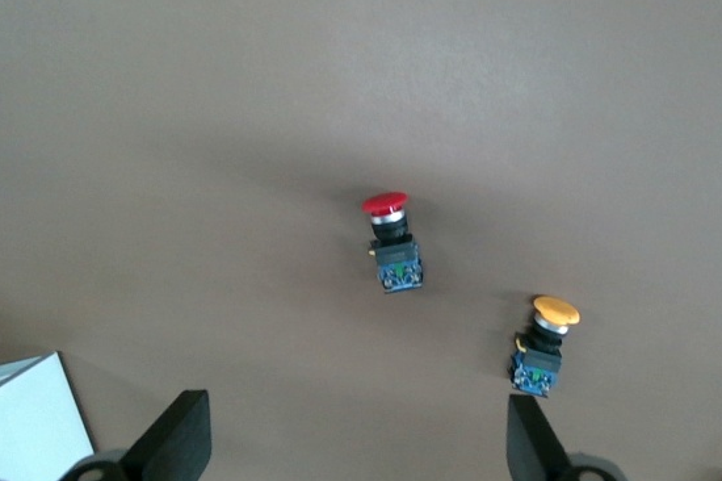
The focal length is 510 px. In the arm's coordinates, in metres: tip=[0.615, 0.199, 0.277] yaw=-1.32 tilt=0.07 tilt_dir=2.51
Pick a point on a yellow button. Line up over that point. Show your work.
Yellow button: at (546, 346)
Spot straight below the gripper: (398, 244)
Error right in the picture ≈ 0.125 m
Error up in the picture ≈ -0.089 m
Picture right, in the arm's axes = (cos(yaw), sin(yaw)) = (cos(-1.32), sin(-1.32)) = (0.248, -0.969)
Picture up, in the arm's axes = (-sin(yaw), cos(yaw)) = (0.969, 0.248)
Move = error right × picture right + error up × picture up = 0.125 × (0.248, -0.969) + (-0.089) × (0.969, 0.248) = (-0.055, -0.143) m
New position = tip + move = (0.615, 0.199) + (-0.055, -0.143) = (0.560, 0.056) m
Length of the move = √((-0.055)² + (-0.143)²) = 0.153 m
Lined up already (within 0.02 m)? 0.153 ≥ 0.02, so no
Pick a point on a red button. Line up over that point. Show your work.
Red button: at (390, 241)
Spot straight below the gripper: (398, 244)
Error right in the picture ≈ -0.007 m
Error up in the picture ≈ 0.003 m
Picture right, in the arm's axes = (cos(yaw), sin(yaw)) = (cos(-1.32), sin(-1.32)) = (0.248, -0.969)
Picture up, in the arm's axes = (-sin(yaw), cos(yaw)) = (0.969, 0.248)
Move = error right × picture right + error up × picture up = -0.007 × (0.248, -0.969) + 0.003 × (0.969, 0.248) = (0.001, 0.008) m
New position = tip + move = (0.615, 0.199) + (0.001, 0.008) = (0.616, 0.207) m
Length of the move = √(0.001² + 0.008²) = 0.008 m
Lined up already (within 0.02 m)? 0.008 < 0.02, so yes
